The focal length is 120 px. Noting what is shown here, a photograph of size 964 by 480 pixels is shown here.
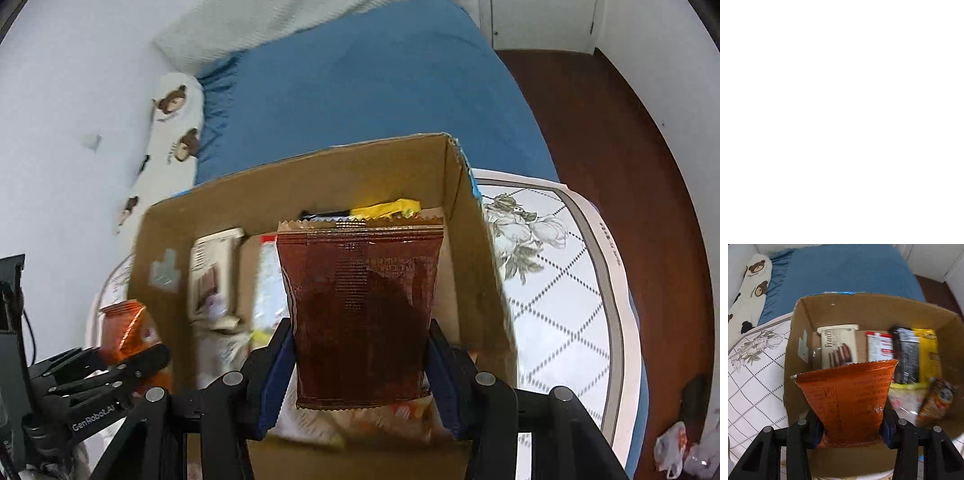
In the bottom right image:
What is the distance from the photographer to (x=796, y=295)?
640 millimetres

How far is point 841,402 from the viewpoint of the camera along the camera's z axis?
0.079m

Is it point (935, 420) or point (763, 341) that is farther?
point (763, 341)

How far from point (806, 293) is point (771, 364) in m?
0.606

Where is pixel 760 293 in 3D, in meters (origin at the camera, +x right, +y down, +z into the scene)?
(-0.613, -0.493, 0.612)

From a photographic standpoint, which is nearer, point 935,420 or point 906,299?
point 906,299

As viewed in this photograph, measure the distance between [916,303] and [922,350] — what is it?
9.5 cm

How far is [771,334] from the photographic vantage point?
0.258 m

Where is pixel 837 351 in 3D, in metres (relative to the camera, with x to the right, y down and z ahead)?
(-0.014, -0.018, 0.205)

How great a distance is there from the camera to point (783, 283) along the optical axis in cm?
66.2

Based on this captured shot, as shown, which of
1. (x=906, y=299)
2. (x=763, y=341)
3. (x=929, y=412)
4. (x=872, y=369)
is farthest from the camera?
(x=763, y=341)

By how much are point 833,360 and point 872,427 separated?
137 mm

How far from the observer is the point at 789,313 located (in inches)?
12.07

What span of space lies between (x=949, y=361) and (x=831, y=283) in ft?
2.399

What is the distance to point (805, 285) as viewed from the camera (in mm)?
651

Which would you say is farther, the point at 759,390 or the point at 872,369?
the point at 759,390

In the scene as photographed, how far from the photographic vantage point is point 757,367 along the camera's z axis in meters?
0.211

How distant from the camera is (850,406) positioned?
7.8 cm

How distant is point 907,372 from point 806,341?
18.7 cm

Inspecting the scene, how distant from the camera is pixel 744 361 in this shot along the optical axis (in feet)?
0.704

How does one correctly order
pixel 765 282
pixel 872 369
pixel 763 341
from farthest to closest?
1. pixel 765 282
2. pixel 763 341
3. pixel 872 369

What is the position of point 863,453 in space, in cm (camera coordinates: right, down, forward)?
(2.7, 14.5, 15.4)

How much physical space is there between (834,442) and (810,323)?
7.53 inches
